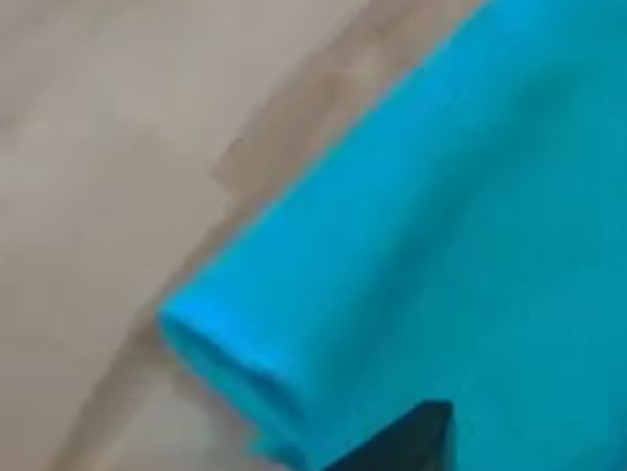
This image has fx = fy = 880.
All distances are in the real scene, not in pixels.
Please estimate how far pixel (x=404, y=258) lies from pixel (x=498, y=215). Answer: 2.0 centimeters.
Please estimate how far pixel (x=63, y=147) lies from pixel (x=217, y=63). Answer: 2.9 centimeters.
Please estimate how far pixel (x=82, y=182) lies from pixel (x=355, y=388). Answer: 5.5 centimeters.
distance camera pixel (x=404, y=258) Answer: 14.4 centimeters.
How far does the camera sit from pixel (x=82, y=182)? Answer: 15.2 centimeters.
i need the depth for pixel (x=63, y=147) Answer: 15.3 centimeters.
